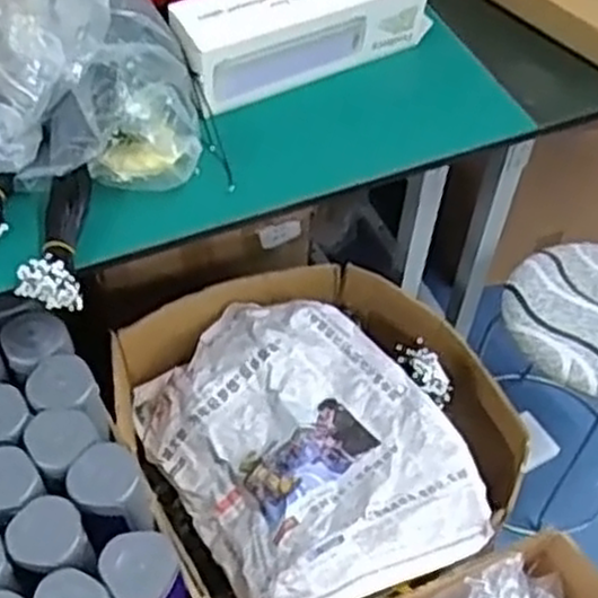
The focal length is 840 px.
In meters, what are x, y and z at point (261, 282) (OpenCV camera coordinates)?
(-0.059, -0.024, 1.307)

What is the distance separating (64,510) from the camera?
90.7 centimetres

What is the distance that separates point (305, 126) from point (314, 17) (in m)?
0.137

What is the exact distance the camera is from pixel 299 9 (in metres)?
1.132

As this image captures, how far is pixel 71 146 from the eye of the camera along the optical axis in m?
1.020

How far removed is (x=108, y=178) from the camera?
1.047 m

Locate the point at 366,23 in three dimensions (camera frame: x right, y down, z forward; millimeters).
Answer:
(89, -368, 1174)

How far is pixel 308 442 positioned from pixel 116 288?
17.27 inches

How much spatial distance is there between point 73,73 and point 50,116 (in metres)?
0.059

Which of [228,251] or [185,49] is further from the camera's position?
[228,251]

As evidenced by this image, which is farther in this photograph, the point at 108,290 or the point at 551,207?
the point at 551,207

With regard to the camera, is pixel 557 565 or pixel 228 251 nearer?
pixel 557 565

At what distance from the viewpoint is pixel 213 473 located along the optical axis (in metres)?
1.151

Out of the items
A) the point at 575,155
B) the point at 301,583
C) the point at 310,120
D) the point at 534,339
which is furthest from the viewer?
the point at 575,155

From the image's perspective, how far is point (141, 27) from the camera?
104.7 cm

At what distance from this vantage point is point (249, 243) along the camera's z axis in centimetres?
141.0

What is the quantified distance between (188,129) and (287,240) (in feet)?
1.331

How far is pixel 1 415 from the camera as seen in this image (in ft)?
3.246

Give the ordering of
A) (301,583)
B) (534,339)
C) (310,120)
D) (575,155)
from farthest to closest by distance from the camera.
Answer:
(575,155)
(534,339)
(310,120)
(301,583)

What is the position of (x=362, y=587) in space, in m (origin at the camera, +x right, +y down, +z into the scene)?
(0.070, 0.315, 0.903)

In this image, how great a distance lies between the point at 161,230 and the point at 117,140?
129mm

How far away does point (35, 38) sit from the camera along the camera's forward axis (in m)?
1.020

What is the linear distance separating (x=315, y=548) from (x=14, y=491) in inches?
13.61
